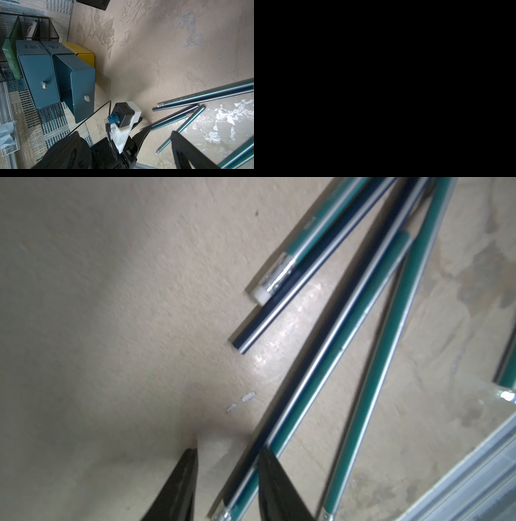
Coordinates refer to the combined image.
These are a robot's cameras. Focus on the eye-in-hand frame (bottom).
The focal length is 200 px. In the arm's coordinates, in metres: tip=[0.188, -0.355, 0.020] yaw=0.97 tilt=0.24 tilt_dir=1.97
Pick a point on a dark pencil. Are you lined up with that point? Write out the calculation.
Dark pencil: pixel (304, 377)
Going straight down, the gripper lands at: (231, 455)
Error right in the picture ≈ 0.034 m
Error up in the picture ≈ 0.039 m
Picture right, in the arm's axes = (cos(yaw), sin(yaw)) = (cos(0.97), sin(0.97)) = (0.565, 0.825)
Picture up, in the arm's axes = (-sin(yaw), cos(yaw)) = (-0.825, 0.565)
Move = error right × picture right + error up × picture up = 0.034 × (0.565, 0.825) + 0.039 × (-0.825, 0.565) = (-0.013, 0.050) m
Goal = tip + move = (0.188, -0.355) + (-0.013, 0.050) = (0.175, -0.305) m
Length of the move = √((-0.013)² + 0.050²) = 0.052 m
Lined up (within 0.02 m)? 0.052 ≥ 0.02, so no
